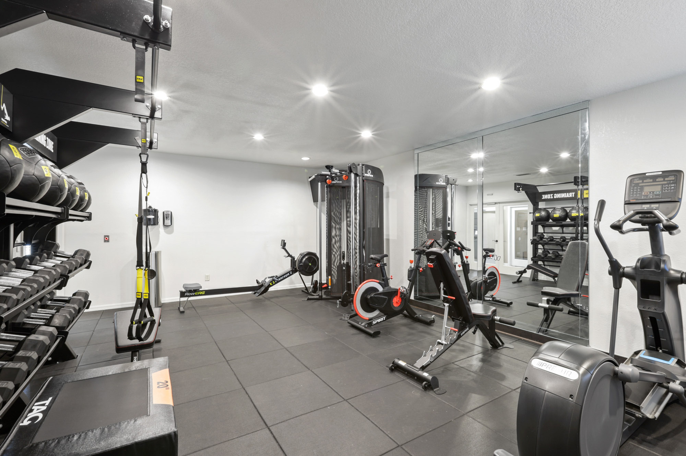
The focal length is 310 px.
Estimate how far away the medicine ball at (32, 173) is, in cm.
185.5
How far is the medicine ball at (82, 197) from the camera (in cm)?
325.4
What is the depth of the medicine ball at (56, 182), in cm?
232.4
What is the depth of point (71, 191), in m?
2.828
